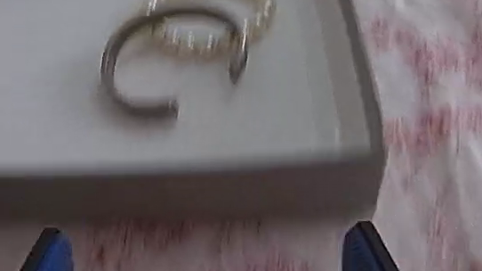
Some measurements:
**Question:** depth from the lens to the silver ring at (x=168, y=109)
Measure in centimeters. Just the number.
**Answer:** 22.9

